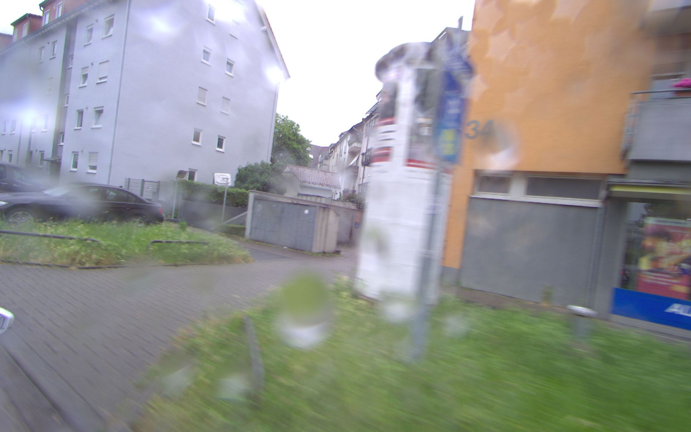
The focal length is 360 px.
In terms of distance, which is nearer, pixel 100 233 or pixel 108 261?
pixel 108 261

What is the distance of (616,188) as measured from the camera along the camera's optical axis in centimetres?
693

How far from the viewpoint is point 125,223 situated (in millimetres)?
9398

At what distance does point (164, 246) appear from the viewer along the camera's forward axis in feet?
25.8

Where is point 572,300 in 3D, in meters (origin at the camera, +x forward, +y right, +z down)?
(8.15, 5.18, 1.64)

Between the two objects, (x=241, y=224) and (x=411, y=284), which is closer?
(x=411, y=284)

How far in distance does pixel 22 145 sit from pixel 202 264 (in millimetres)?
34316

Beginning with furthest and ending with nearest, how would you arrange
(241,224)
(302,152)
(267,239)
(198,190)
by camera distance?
(302,152)
(198,190)
(241,224)
(267,239)

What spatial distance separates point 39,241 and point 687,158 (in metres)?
12.0

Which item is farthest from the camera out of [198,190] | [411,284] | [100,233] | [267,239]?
[198,190]

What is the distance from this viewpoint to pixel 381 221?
219 inches

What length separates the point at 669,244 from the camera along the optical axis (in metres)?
7.42

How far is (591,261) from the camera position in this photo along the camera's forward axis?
26.2 feet

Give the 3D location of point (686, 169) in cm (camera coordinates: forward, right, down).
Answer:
(649, 620, -99)

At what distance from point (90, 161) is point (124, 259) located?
809 inches

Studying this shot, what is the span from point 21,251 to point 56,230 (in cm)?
162

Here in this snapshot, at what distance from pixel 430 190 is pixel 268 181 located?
2026 cm

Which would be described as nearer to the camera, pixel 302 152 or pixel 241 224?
pixel 241 224

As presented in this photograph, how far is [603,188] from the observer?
822 centimetres

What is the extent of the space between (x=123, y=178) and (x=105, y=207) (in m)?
12.7

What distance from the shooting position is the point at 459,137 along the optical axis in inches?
133

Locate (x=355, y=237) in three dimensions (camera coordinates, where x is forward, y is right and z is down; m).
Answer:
(20.32, 0.47, 0.64)

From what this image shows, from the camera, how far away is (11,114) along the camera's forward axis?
3270cm
